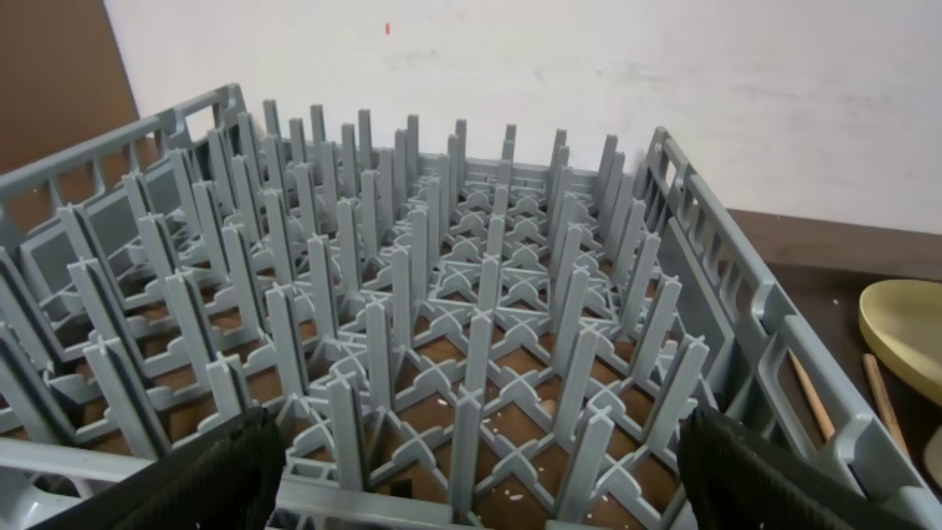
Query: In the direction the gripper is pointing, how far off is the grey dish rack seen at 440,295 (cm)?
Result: 25.5cm
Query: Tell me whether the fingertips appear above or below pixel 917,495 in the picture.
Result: above
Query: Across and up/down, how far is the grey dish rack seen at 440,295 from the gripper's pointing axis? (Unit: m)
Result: left: 0.027m / down: 0.113m
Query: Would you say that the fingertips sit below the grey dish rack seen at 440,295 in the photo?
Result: yes
